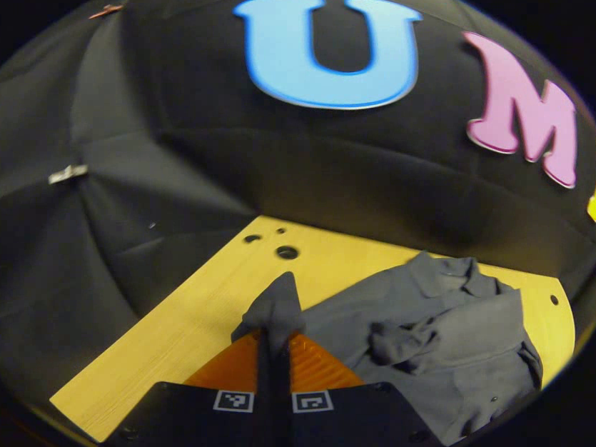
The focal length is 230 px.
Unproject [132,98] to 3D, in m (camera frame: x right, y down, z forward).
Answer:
(-0.389, -0.356, 0.366)

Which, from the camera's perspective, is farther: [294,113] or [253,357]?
[294,113]

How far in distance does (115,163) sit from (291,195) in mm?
448

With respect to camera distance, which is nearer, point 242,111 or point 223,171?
point 242,111

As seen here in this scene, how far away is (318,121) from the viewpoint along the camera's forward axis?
369 millimetres

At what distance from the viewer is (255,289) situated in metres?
0.38

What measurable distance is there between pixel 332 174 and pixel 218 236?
0.35 meters

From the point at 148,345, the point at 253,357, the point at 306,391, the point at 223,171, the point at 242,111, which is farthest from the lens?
the point at 223,171

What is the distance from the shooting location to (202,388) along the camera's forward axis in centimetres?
6.2

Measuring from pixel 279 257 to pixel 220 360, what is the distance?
38.1 cm

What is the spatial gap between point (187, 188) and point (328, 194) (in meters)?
0.34

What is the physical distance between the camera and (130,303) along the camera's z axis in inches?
19.40

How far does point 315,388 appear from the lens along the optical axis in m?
0.07

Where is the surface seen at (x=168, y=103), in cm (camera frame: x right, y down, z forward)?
(-28.0, -31.3, 38.8)

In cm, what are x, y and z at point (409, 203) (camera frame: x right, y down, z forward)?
(23.7, -5.0, 44.3)

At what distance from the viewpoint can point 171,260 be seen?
0.53 metres

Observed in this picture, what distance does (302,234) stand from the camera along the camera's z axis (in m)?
0.56

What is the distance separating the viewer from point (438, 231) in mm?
462

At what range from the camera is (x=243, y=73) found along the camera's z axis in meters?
0.32

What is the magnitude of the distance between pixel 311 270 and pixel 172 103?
514 mm

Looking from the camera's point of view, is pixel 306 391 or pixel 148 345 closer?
pixel 306 391

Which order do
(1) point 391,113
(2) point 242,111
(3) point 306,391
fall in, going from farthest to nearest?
1. (2) point 242,111
2. (1) point 391,113
3. (3) point 306,391

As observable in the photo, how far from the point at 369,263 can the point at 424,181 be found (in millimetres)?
227
